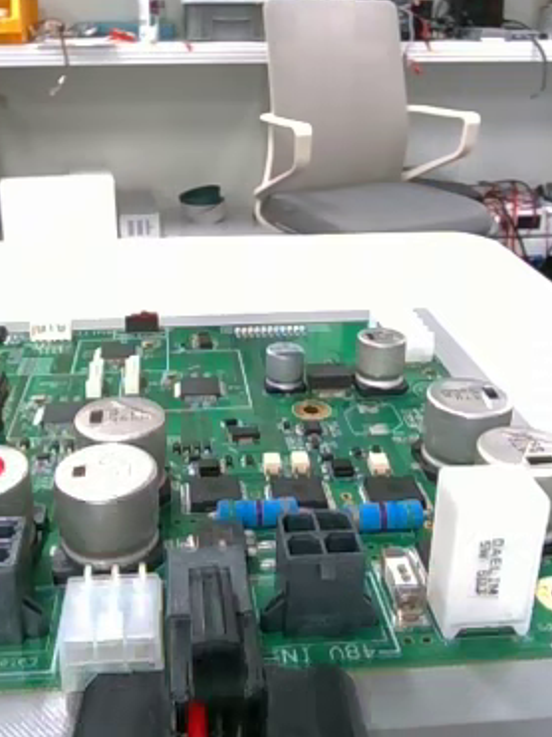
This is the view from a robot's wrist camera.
What's the depth to the black four-hole socket @ (322, 571)? -> approximately 0.12m
What distance separates the small black plug @ (217, 622) from the black four-hole socket @ (322, 571)? -> approximately 0.02m
Tell me the distance from the camera to the white header @ (110, 622). -> approximately 0.11m
